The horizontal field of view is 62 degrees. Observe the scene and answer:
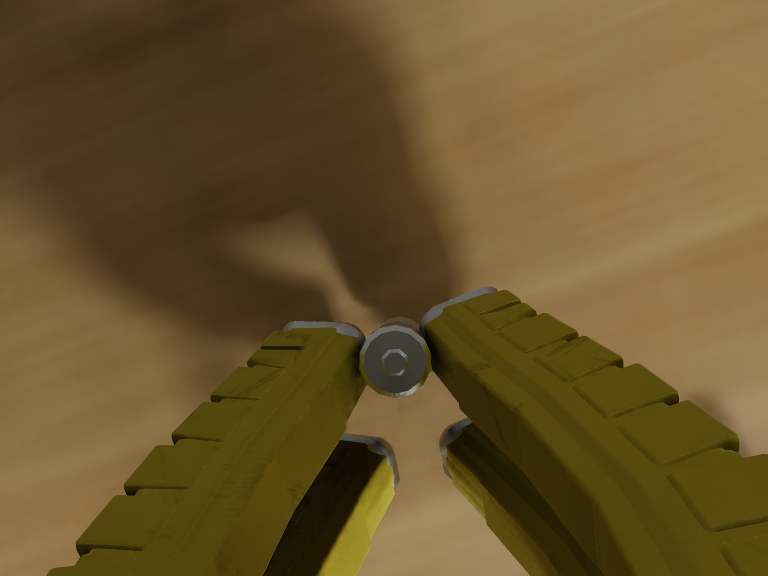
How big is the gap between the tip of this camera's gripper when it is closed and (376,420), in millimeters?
53

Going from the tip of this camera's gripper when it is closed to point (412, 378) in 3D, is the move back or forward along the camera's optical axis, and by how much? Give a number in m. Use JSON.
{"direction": "back", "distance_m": 0.020}

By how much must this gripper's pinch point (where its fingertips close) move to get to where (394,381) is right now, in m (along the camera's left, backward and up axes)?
(0.003, 0.019, 0.007)

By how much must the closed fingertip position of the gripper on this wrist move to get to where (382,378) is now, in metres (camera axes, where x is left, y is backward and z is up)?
(0.006, 0.019, 0.008)

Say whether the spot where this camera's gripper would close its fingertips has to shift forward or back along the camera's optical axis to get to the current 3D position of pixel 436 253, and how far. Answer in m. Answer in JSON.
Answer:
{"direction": "forward", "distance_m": 0.049}

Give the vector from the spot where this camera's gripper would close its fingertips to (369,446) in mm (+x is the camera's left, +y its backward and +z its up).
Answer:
(8, 0, -10)

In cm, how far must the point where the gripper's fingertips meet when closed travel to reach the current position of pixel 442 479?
6.0

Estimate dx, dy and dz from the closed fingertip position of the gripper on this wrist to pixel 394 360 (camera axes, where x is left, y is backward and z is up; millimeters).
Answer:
(3, 21, 11)

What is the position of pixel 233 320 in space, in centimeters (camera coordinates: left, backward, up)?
(4.6, -19.8, -1.0)

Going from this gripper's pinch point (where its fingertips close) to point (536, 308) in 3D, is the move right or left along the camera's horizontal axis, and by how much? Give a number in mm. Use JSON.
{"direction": "right", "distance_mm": 40}

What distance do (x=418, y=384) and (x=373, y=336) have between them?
0.042 feet

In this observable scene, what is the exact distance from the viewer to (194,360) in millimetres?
198

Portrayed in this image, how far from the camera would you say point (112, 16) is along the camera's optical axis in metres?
0.201

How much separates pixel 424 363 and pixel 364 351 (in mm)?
12

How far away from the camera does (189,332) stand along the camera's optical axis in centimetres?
19.9

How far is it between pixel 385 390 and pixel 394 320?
0.029 meters

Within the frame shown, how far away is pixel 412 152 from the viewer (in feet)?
0.637

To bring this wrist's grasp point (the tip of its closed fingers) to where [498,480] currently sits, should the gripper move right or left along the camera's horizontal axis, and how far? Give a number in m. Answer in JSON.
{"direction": "right", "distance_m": 0.018}

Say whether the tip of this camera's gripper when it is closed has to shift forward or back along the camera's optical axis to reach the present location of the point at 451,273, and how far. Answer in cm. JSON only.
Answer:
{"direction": "forward", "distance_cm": 4.9}

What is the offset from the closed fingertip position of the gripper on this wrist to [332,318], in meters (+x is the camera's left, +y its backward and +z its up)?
(0.021, -0.051, 0.016)
